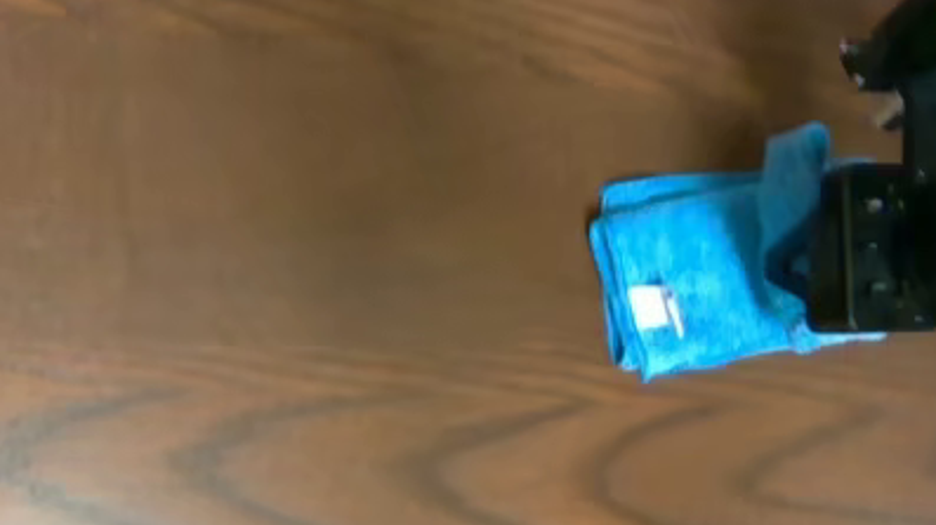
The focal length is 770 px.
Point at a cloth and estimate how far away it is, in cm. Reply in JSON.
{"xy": [684, 231], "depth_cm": 41.5}
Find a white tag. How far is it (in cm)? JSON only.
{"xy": [654, 304], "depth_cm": 40.7}
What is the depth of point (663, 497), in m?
0.419
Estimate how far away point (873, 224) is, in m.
0.289
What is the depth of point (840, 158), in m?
0.466
